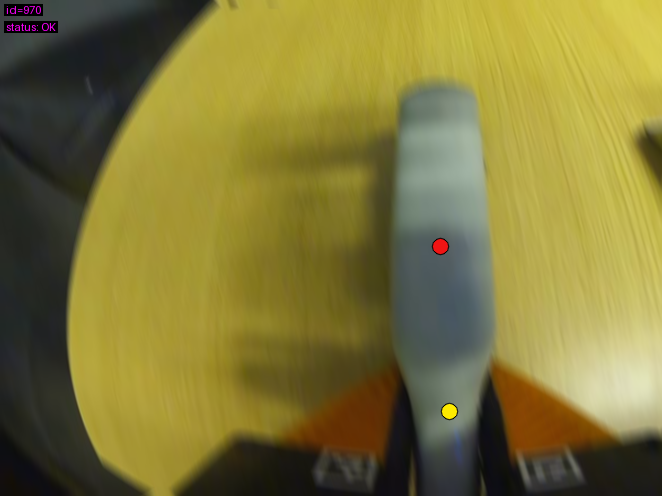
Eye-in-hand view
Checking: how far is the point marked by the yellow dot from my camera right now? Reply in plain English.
I'd estimate 4.0in.

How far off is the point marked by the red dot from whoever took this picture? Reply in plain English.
I'd estimate 4.6in.

